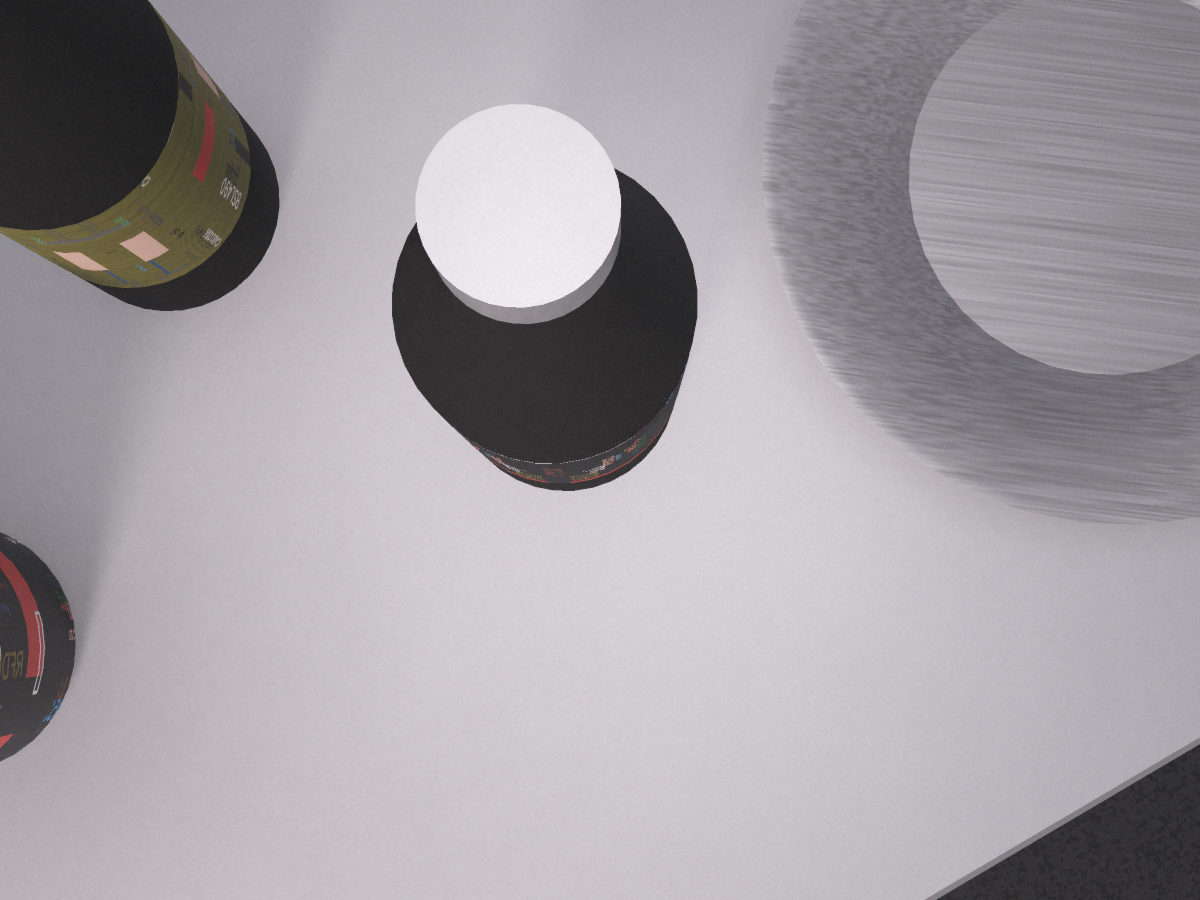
Operator: What distance is the bottle seen at (543, 299) from the camera at, in centimetres? No need to be exact. Tell me briefly.
Robot: Close to 27 cm.
Operator: What depth would a depth sensor at the camera report for the surface at (803, 541), in centimetres? No need to be exact. Answer in a sentence.
Robot: That's 50 cm.
Operator: How much distance separates the camera from the surface at (938, 686), in centimetres? No need to be exact. Answer in a sentence.
Robot: The surface at (938, 686) sits about 49 cm away.
Operator: Give the depth of the surface at (1004, 171) relative to the camera. (Unit: centimetres) No need to be exact. Tell me briefly.
Robot: Maybe 50 cm.
Operator: Tell me the distance from the camera to the surface at (0, 579). (Unit: centimetres) No need to be exact. Answer in a sentence.
Robot: Its depth is about 45 cm.
Operator: Is the surface at (910, 336) nearer the camera than the surface at (33, 125) is?
Robot: No.
Operator: What depth would a depth sensor at the camera report for the surface at (197, 116), in centimetres? No need to be exact. Answer in a sentence.
Robot: The camera is 41 cm from the surface at (197, 116).
Operator: Determine the distance from the bottle seen at (543, 299) to the surface at (33, 125). (Unit: centimetres) No need to be exact. Tell me briefly.
Robot: Straight line: 13 cm.
